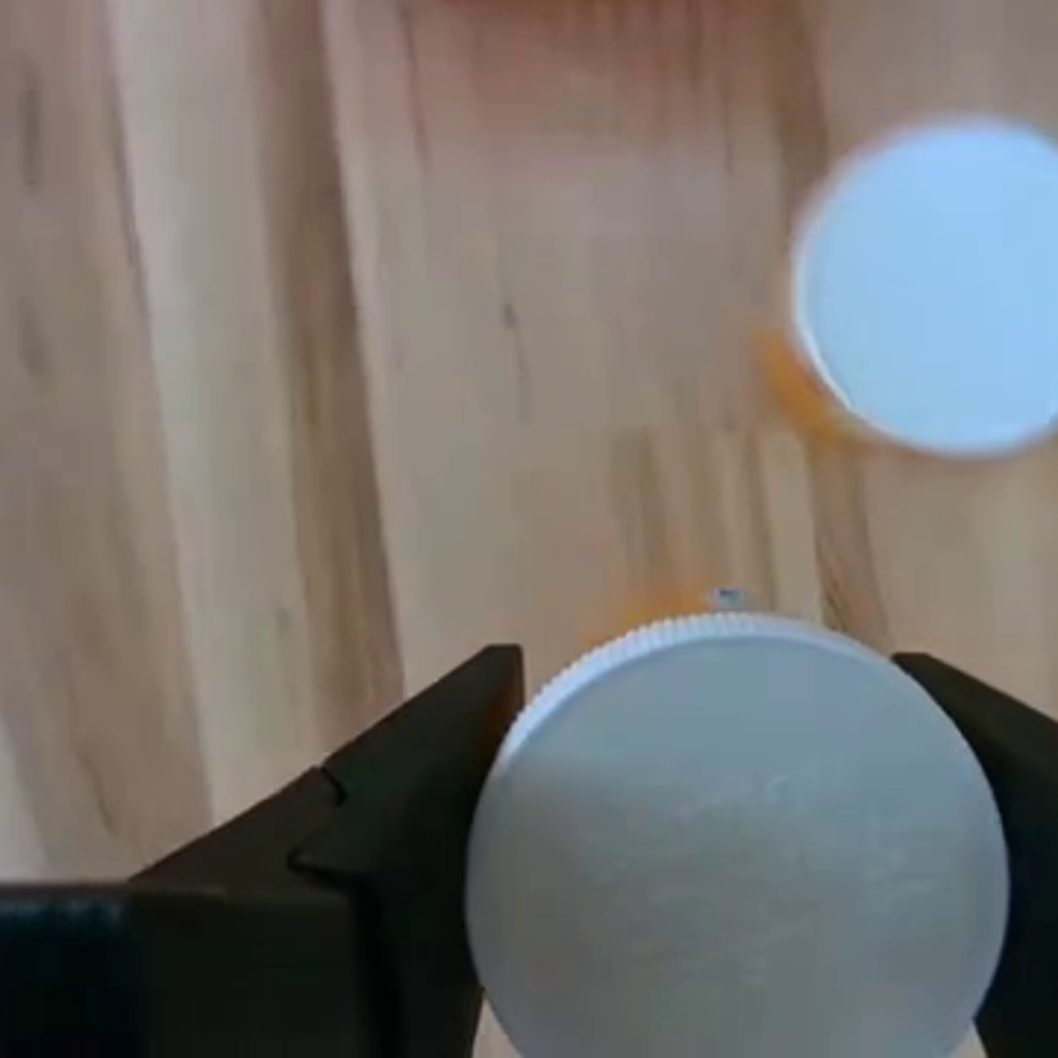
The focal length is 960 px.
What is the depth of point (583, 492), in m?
0.194
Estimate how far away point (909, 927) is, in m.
0.074
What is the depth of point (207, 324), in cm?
19.5
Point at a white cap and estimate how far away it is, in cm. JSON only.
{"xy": [739, 891], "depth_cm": 7.3}
